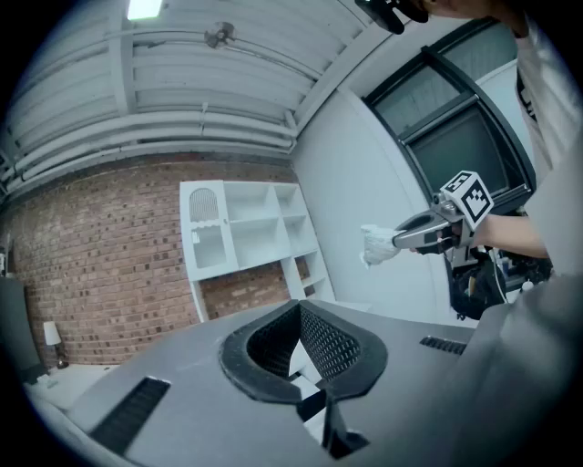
### Work out how far point <263, 222> is from the camera's viewpoint. Reply in plain English.
The z-distance from the camera to point <263, 222> is 1109 millimetres.

### If you measured from the camera, would point <223, 214> or point <216, 132> be closer? Reply in plain English.
Of the two, point <223, 214> and point <216, 132>, the one nearest the camera is point <223, 214>.

### Range to point <357, 233>? Reply in plain English.
The scene depth at point <357, 233> is 1176 millimetres.

### I'd like to know the distance between point <263, 222> and point <357, 233>. Reply in plain English.
Point <263, 222> and point <357, 233> are 822 millimetres apart.

